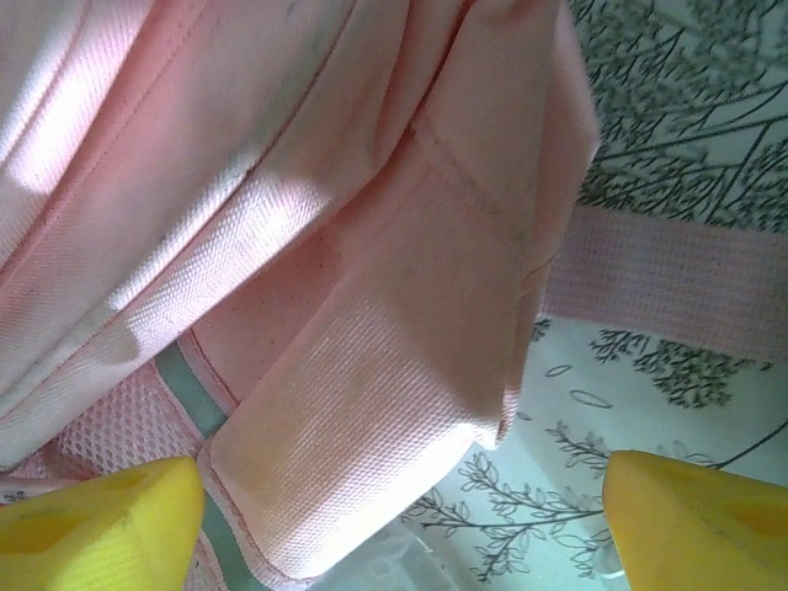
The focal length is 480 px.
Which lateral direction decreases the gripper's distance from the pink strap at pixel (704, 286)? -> right
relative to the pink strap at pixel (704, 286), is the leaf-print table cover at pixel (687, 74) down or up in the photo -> up
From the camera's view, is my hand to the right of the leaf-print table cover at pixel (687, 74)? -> No.
